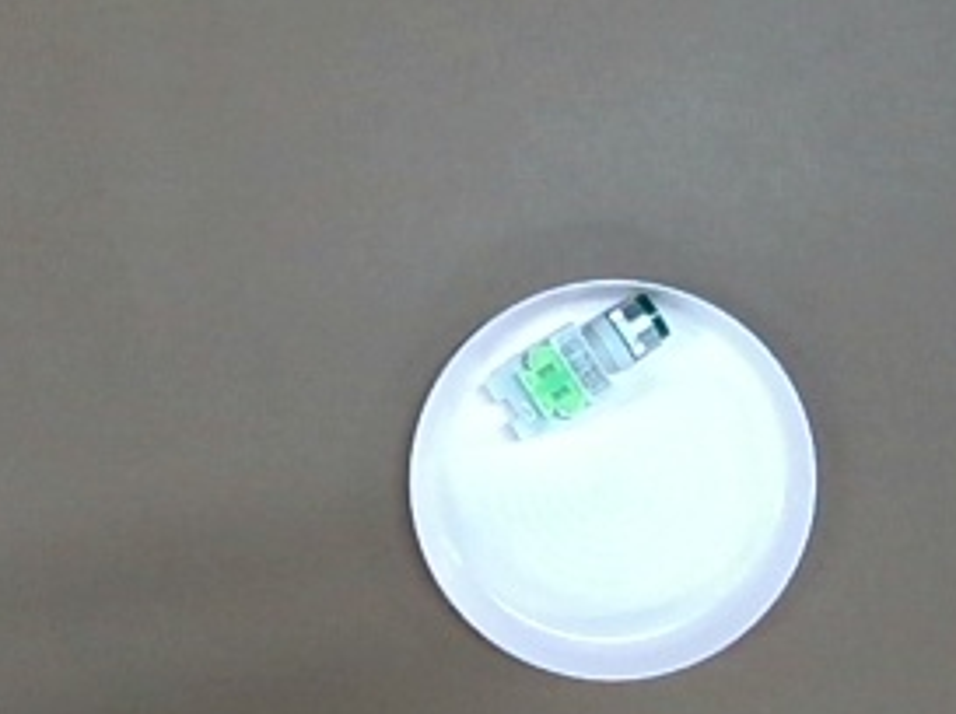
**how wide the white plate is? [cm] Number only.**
18.4

